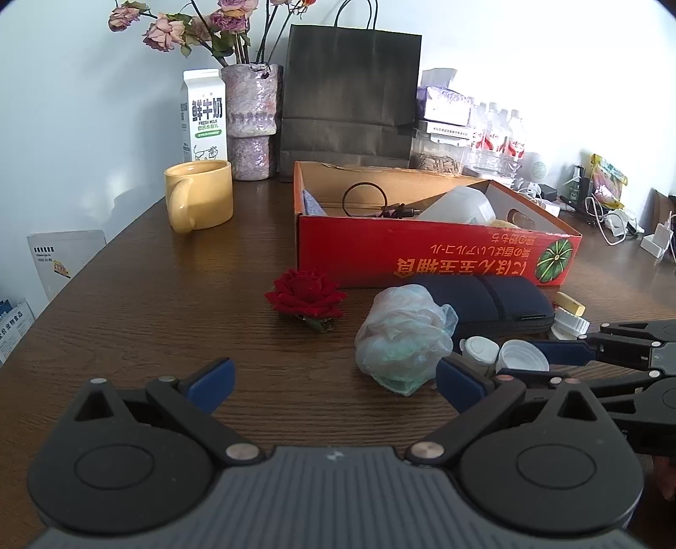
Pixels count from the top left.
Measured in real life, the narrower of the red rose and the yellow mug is the red rose.
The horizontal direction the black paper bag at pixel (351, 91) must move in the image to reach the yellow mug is left.
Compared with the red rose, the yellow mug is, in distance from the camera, farther.
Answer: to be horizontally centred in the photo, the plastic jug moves left.
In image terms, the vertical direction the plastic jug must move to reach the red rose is down.
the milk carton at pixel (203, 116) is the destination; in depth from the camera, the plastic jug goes farther
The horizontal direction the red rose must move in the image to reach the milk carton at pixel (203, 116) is left.
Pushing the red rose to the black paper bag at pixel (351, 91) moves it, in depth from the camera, farther
